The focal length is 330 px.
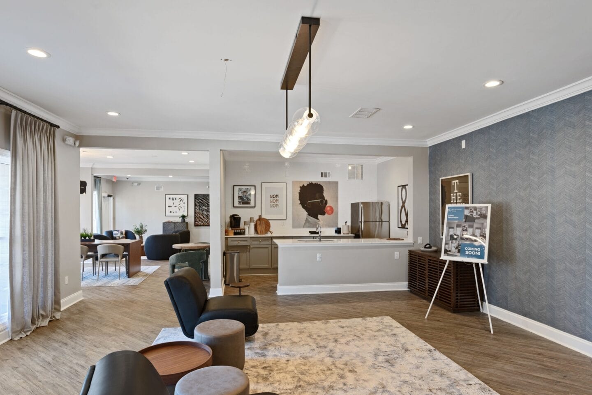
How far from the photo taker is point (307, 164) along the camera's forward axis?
7871 millimetres

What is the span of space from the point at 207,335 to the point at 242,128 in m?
3.19

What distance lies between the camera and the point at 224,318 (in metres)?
3.37

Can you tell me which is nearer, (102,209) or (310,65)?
(310,65)

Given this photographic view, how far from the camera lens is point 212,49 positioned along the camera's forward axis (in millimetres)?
2549

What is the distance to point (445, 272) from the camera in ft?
15.5

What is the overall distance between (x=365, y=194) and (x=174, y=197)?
7627mm

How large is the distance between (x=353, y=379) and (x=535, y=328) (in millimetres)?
2490

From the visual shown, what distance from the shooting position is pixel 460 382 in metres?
2.72

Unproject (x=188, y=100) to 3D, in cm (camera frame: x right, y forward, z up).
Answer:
(-121, 376, 110)

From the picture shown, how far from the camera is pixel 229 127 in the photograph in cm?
498

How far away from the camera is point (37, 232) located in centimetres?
398

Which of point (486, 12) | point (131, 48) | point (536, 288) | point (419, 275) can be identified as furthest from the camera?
point (419, 275)

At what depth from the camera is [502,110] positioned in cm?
412

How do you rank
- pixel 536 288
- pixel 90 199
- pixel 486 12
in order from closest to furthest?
1. pixel 486 12
2. pixel 536 288
3. pixel 90 199

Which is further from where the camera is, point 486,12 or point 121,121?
point 121,121

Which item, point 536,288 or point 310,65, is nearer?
point 310,65

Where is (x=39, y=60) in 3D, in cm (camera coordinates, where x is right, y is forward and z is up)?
(-211, 275, 113)

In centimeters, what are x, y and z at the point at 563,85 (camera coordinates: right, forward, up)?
(265, 331, 111)

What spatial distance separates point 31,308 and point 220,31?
3866mm

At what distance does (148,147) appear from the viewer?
17.4 ft

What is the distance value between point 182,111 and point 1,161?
2021 mm

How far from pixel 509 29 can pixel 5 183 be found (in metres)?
5.07
